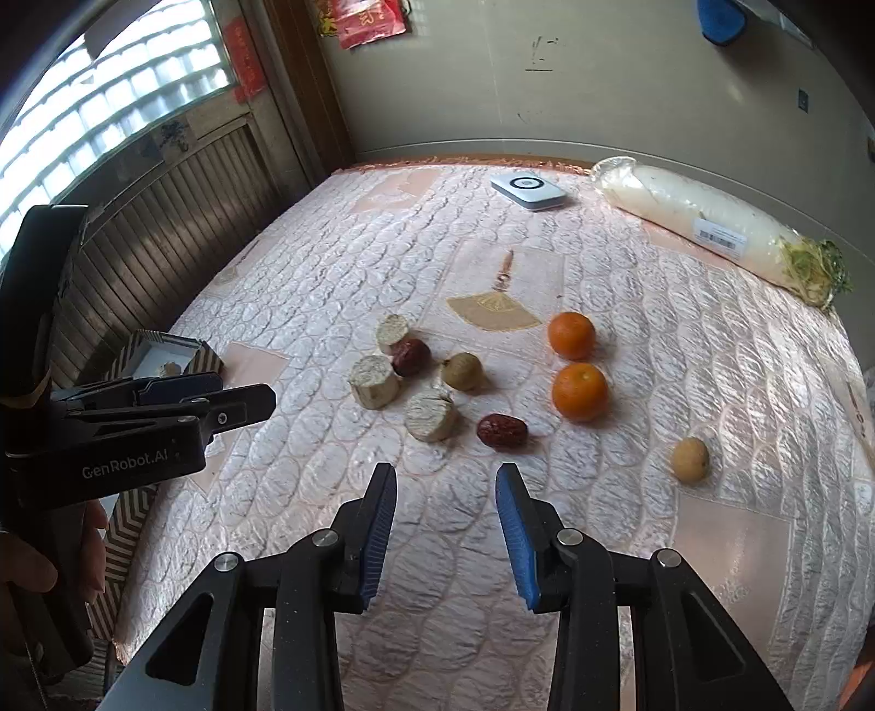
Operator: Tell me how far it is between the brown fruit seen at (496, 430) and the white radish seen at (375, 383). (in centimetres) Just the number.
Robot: 8.1
